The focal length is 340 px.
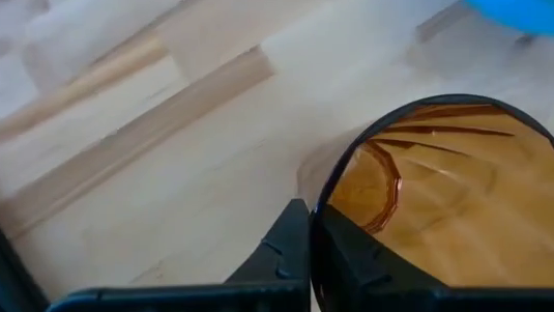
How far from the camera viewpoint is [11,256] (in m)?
0.21

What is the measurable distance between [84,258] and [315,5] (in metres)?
0.22

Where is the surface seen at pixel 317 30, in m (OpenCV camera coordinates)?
(0.027, -0.084, 0.224)

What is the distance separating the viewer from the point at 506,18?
22.1 cm

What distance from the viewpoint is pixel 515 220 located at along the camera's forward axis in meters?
0.13

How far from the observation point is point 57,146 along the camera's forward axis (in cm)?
21.4

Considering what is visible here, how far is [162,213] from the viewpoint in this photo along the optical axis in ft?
0.71

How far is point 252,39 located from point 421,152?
0.443 ft

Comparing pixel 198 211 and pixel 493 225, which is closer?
pixel 493 225

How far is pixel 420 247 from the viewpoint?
13.5 cm

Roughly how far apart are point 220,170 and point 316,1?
0.13m

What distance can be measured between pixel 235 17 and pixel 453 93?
0.16 m

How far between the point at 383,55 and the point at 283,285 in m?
0.22

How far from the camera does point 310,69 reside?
22.3 centimetres

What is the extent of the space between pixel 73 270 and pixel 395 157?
0.677 feet

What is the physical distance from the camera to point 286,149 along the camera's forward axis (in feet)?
0.73

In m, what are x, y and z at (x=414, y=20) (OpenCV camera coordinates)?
(0.094, -0.093, 0.227)

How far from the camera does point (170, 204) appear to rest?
217 mm

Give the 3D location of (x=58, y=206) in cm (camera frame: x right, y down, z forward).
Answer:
(-13.8, 3.2, 21.4)

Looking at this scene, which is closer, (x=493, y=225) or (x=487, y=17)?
(x=493, y=225)
